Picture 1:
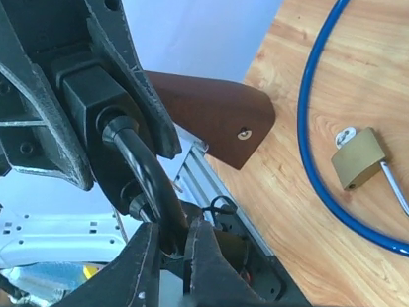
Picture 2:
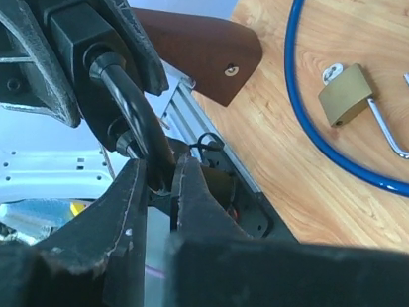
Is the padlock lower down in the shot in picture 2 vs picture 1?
No
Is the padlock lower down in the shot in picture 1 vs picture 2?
Yes
